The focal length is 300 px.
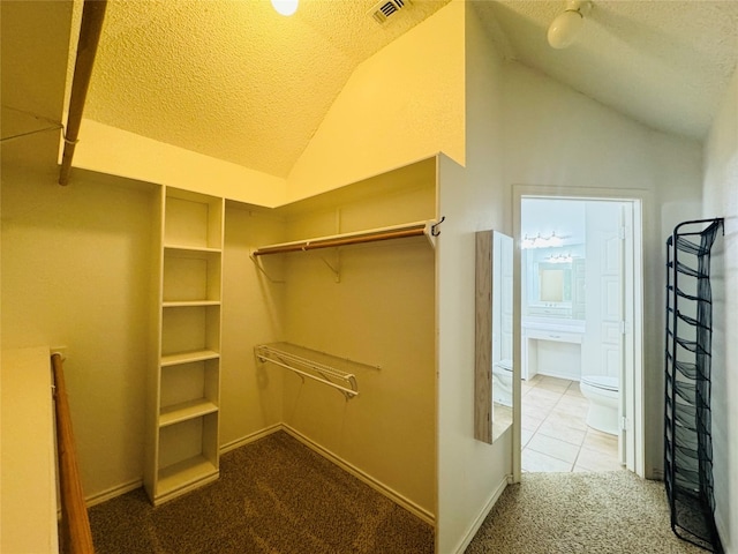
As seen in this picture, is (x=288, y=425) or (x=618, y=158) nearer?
(x=618, y=158)

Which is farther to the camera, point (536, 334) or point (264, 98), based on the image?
point (536, 334)

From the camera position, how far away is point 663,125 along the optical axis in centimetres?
201

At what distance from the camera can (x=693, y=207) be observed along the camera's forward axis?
202 centimetres

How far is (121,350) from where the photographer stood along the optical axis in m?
1.97

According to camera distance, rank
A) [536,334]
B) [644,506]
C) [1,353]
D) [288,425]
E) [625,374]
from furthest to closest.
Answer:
[536,334] > [288,425] > [625,374] > [644,506] > [1,353]

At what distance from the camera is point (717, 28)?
1.30m

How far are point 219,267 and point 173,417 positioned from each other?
1.03 m

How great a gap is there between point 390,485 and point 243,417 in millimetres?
1349

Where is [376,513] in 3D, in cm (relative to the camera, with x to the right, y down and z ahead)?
(5, 143, 180)

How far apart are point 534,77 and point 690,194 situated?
134 centimetres

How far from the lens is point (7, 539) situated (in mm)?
456

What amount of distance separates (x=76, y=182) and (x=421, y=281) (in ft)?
7.25

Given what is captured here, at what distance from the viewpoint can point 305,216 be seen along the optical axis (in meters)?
2.61

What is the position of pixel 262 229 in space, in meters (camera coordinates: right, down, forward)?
(-0.95, -0.43, 2.65)

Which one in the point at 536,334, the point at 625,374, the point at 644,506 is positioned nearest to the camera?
the point at 644,506

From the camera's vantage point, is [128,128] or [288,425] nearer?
[128,128]

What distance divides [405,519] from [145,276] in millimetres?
2310

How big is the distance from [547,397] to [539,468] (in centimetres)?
178

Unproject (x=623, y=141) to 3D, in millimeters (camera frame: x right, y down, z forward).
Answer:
(1809, -964, 2113)

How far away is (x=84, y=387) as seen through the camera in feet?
6.08

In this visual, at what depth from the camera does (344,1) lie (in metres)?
1.74

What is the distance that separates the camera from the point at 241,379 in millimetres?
2520
